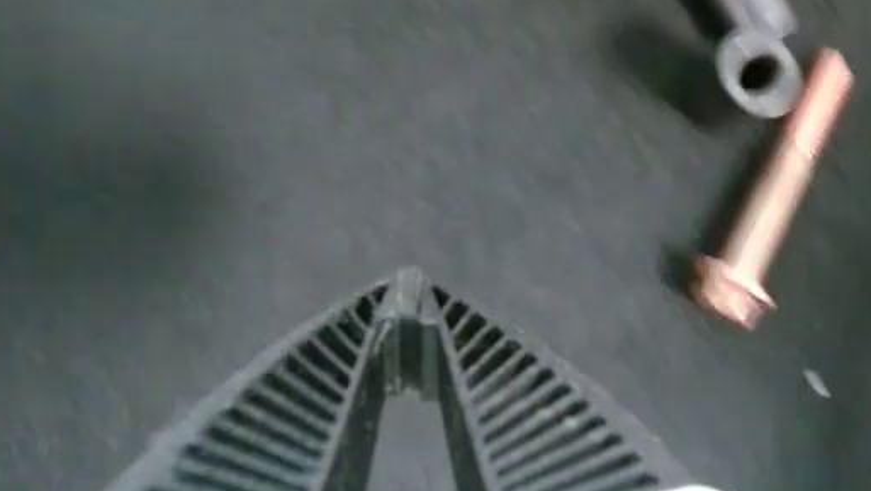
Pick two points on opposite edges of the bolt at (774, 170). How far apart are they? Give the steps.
Actual size ≈ 7.2 cm
Edges: (723, 314), (816, 57)
Size in pixels = sqrt((816 - 723)^2 + (314 - 57)^2) = 273 px
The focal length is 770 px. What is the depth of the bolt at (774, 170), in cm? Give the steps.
Depth = focal length * actual size / size in pixels = 770 * 7.2 / 273 = 20.3 cm
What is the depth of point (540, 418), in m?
0.094
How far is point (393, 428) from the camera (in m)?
0.200
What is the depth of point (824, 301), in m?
0.200
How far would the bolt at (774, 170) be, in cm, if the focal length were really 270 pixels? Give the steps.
Depth = focal length * actual size / size in pixels = 270 * 7.2 / 273 = 7.1 cm
